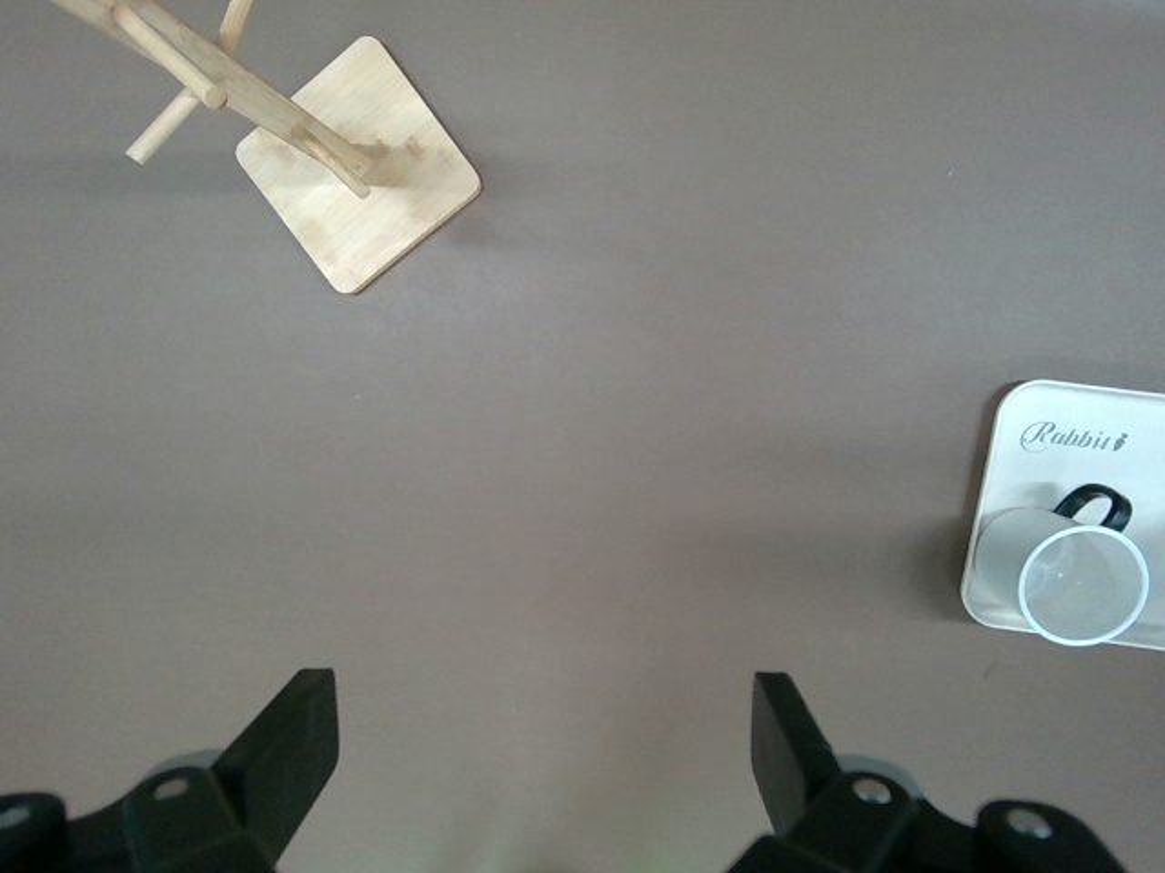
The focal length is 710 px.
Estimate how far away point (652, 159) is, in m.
0.601
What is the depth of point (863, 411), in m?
0.616
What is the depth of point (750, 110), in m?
0.591
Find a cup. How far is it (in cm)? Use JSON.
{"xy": [1074, 577], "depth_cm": 59.7}
